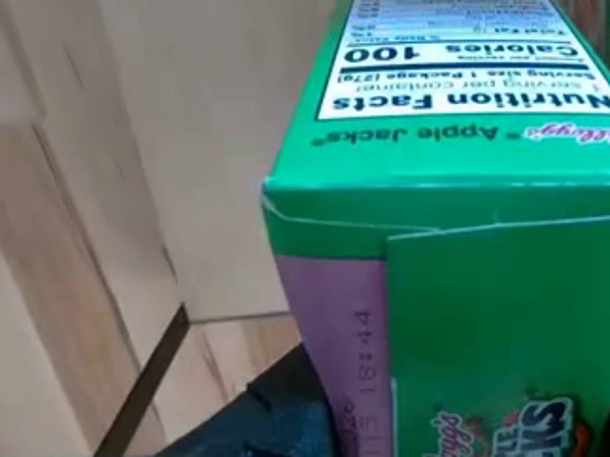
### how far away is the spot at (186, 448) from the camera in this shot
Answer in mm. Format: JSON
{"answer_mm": 63}

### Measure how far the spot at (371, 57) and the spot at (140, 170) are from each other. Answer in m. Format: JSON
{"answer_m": 0.208}

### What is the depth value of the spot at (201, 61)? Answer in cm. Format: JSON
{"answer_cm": 21.2}

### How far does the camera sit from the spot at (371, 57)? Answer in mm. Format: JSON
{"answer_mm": 86}

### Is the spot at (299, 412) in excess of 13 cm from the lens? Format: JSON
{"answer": false}

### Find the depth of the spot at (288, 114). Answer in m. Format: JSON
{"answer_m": 0.215}

